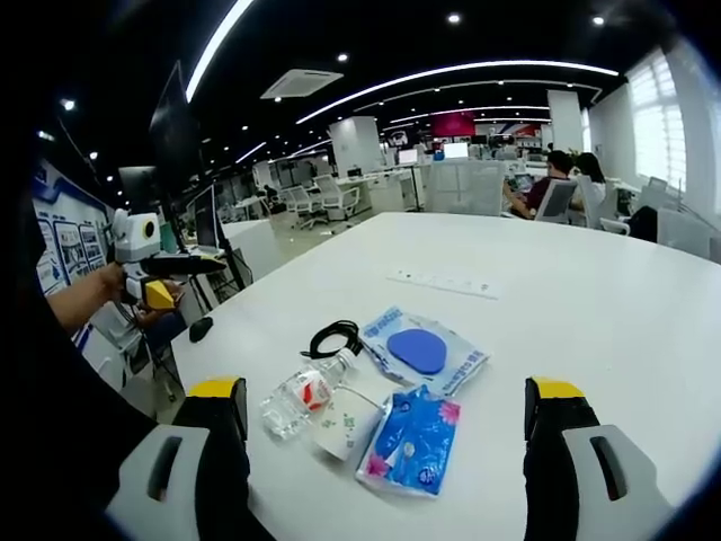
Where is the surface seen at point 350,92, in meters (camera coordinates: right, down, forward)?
(-0.536, -3.460, 3.521)

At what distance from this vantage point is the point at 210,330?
545mm

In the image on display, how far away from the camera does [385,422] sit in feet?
0.904

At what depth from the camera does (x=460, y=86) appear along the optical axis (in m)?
3.543

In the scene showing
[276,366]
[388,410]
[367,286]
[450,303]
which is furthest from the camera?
[367,286]

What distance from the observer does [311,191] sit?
4019mm

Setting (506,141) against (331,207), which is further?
(506,141)

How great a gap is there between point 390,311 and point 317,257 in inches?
20.01

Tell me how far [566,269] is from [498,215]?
0.532m

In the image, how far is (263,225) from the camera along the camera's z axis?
1.937 metres

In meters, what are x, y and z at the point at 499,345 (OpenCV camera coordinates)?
(0.209, 0.123, 0.361)

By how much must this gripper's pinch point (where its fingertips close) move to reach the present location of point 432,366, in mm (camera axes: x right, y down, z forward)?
(71, 87, 213)

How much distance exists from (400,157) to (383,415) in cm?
381.9

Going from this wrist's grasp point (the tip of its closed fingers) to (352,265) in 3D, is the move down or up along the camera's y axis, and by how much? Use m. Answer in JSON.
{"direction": "up", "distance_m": 0.085}

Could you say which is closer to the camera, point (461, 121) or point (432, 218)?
point (432, 218)

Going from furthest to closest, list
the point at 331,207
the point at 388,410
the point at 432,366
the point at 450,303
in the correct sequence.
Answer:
the point at 331,207 → the point at 450,303 → the point at 432,366 → the point at 388,410

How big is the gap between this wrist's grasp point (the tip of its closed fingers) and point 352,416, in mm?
167

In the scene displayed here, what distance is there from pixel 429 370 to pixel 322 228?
3.868 meters

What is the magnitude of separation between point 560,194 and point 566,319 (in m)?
1.288

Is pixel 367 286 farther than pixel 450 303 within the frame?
Yes

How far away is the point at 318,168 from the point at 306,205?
7.830 feet

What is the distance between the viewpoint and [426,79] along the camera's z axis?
339.4 cm

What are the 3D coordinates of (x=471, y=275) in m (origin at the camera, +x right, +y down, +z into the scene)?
(0.237, 0.002, 0.576)

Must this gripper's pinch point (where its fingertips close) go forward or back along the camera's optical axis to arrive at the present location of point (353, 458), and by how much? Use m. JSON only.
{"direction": "forward", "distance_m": 0.110}

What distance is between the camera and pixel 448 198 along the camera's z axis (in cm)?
115.8

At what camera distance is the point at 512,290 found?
488 millimetres

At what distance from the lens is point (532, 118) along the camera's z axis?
148.92 inches
